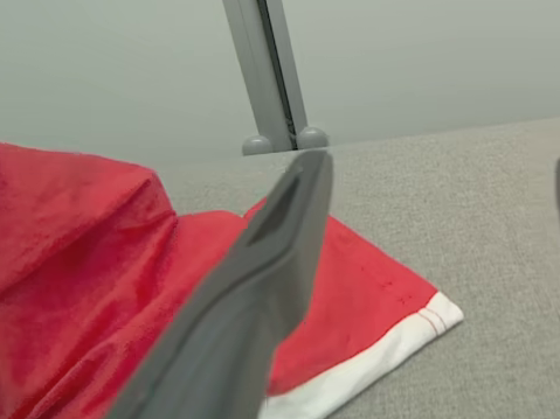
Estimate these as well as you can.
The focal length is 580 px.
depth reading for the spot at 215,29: 69 centimeters.
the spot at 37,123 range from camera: 80 centimeters.
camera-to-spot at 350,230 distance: 32 centimeters.
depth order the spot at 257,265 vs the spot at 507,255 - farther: The spot at 507,255.
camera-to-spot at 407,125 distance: 72 centimeters.
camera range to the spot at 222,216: 32 centimeters.
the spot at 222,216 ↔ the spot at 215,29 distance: 43 centimeters.
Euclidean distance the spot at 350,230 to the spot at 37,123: 60 centimeters.
